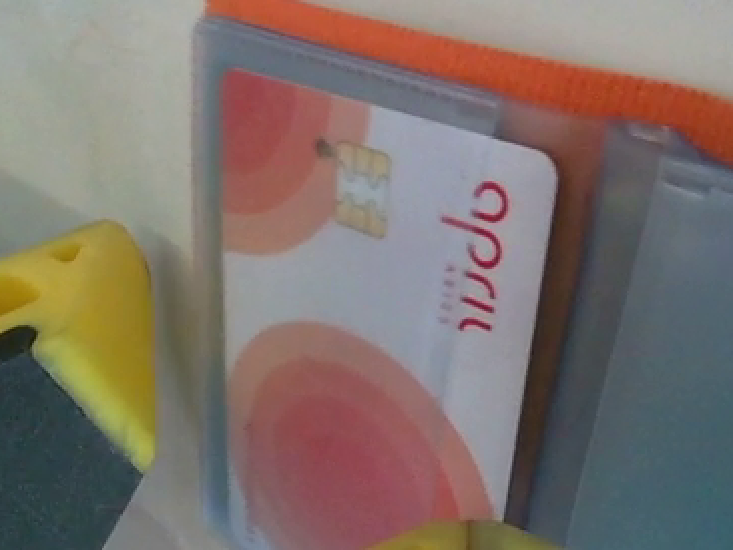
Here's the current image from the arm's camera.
[request] Now determine: pixel <49, 247> or pixel <671, 261>, which is farther from the camera?
[reply] pixel <49, 247>
[request] Compare the depth of pixel <125, 71> and pixel <486, 490>. Which is farther?
[reply] pixel <125, 71>
[request] Which sits closer to the camera, pixel <49, 45> or pixel <21, 352>, in this frame?
[reply] pixel <21, 352>
[request] Tell me if pixel <472, 257> is nearer to the camera than 30 centimeters. Write 1 for yes and 0 for no.
[reply] 1
[request] If I drew a straight line from pixel <125, 71> to pixel <486, 490>, how long would it be? (in cm) Round it.
[reply] roughly 10 centimeters
